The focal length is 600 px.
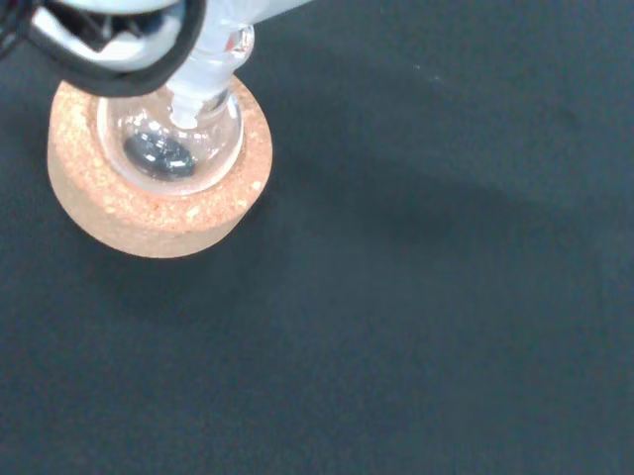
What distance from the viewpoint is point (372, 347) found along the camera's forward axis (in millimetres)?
256

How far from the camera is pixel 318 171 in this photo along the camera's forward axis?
277 millimetres

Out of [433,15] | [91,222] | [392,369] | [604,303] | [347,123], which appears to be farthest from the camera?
[433,15]

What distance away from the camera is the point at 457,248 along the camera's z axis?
0.968 ft

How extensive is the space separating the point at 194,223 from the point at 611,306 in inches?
9.20

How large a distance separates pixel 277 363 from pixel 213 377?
0.085 ft

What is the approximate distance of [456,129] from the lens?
0.33 meters

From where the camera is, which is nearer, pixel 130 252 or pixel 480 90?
pixel 130 252

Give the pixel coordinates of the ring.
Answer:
[158, 204]

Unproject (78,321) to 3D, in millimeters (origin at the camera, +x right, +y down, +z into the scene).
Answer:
(-84, 29, 212)

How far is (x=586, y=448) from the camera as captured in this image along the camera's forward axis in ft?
0.93

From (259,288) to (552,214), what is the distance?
17.8cm

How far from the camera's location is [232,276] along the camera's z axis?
0.24 meters

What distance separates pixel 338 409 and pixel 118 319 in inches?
3.58

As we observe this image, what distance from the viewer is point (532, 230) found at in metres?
0.32

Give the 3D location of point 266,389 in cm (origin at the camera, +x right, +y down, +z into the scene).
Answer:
(-2.0, 5.8, 23.1)

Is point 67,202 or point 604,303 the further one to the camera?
point 604,303

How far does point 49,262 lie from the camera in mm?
215
